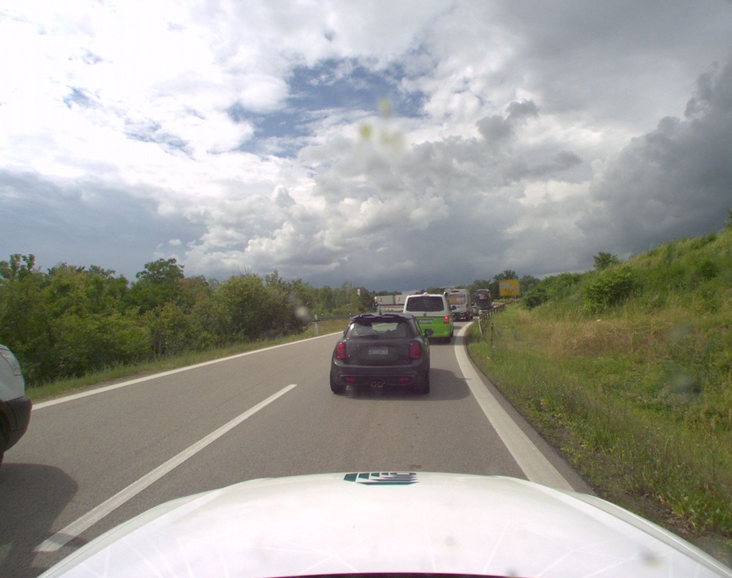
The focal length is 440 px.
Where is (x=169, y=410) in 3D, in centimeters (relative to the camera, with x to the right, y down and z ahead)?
(-305, 184, 683)

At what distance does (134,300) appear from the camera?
62206 millimetres

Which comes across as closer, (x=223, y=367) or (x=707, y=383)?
(x=707, y=383)

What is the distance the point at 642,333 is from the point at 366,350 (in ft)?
26.9

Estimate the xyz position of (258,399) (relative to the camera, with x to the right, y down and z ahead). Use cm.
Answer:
(-182, 183, 740)

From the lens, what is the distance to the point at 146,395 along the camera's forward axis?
7857 mm

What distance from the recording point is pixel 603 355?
37.1 ft

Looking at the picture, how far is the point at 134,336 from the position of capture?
19.4 m

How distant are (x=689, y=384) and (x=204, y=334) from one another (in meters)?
20.9

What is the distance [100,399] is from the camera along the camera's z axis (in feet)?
25.0

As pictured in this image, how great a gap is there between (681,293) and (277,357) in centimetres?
1699

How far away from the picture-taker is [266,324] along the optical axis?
1222 inches

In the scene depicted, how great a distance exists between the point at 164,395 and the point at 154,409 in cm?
108

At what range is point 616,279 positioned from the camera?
22876mm

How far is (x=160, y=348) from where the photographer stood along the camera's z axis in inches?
822

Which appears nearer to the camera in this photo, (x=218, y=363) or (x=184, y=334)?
(x=218, y=363)

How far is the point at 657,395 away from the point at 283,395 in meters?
6.42

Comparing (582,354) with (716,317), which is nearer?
(716,317)

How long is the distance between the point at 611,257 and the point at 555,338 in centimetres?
6765

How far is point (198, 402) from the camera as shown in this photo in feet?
23.7

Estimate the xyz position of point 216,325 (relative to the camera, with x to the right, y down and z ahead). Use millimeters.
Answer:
(-9682, 2319, 28652)

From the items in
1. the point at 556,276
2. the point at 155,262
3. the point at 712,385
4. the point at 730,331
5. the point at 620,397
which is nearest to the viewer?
the point at 712,385

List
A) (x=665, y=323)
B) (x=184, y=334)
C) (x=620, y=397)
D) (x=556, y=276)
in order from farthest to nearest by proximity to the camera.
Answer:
1. (x=556, y=276)
2. (x=184, y=334)
3. (x=665, y=323)
4. (x=620, y=397)
